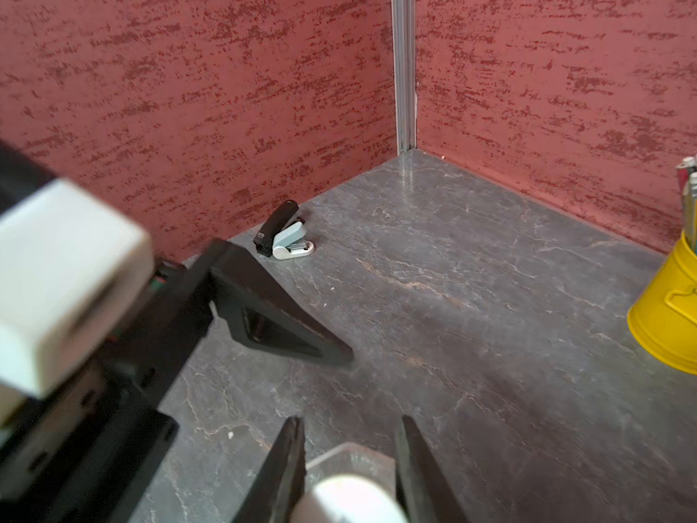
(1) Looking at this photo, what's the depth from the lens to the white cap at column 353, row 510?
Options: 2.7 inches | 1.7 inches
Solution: 2.7 inches
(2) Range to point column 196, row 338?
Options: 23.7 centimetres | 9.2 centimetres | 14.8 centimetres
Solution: 14.8 centimetres
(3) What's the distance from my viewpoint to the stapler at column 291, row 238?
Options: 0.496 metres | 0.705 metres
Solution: 0.496 metres
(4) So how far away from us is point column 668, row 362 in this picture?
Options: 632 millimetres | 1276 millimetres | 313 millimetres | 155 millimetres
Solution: 313 millimetres
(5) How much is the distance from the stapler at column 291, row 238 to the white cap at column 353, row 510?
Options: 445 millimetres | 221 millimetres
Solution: 445 millimetres
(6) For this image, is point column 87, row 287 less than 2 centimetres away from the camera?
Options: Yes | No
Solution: No
